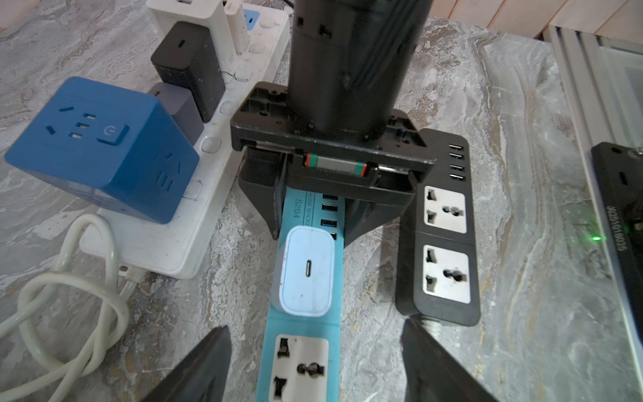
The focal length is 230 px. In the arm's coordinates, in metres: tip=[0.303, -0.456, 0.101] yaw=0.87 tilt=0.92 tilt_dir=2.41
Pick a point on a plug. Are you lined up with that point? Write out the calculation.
Plug: at (306, 271)
Where the gripper would land if it went straight down: (313, 329)
Error right in the image ≈ -0.005 m
Error up in the image ≈ 0.028 m
Image right, in the arm's axes = (cos(yaw), sin(yaw)) = (cos(0.87), sin(0.87)) = (0.645, 0.764)
Image up, in the arm's axes = (-sin(yaw), cos(yaw)) = (-0.764, 0.645)
Move = error right × image right + error up × image up = -0.005 × (0.645, 0.764) + 0.028 × (-0.764, 0.645) = (-0.025, 0.014) m
Goal = tip + move = (0.303, -0.456) + (-0.025, 0.014) = (0.278, -0.442) m
Length of the move = √((-0.025)² + 0.014²) = 0.029 m
Lined up (within 0.02 m)? 0.029 ≥ 0.02, so no
